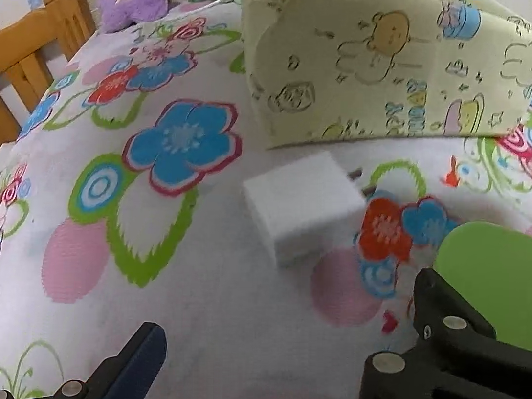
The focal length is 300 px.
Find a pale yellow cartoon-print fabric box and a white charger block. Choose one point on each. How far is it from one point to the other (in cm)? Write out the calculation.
Pale yellow cartoon-print fabric box: pixel (406, 53), depth ≈ 11.9 cm
White charger block: pixel (302, 205), depth ≈ 12.7 cm
Offset across the image ≈ 9.2 cm
Depth offset = 12.7 - 11.9 = 0.8 cm
Distance = √(offset across the image² + depth offset²) = √(9.2² + 0.8²) = 9.2 cm
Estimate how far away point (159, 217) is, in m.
0.155
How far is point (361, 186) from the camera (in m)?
0.162
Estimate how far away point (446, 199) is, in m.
0.157
